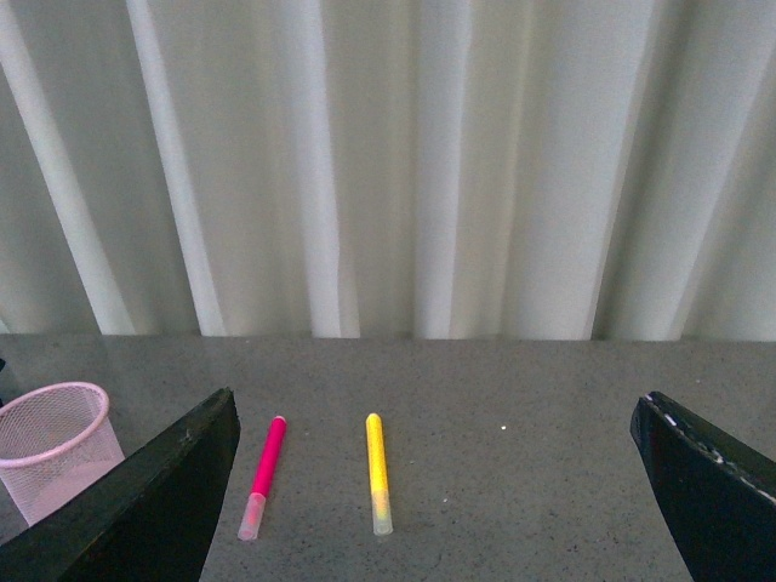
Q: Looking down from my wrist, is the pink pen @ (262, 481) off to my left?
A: yes
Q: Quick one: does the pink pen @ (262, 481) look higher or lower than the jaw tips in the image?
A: lower
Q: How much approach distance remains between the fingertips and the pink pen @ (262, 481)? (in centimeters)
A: 21.3 centimeters
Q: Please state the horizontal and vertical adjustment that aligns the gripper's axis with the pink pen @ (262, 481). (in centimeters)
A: 12.1 centimeters left, 28.8 centimeters down
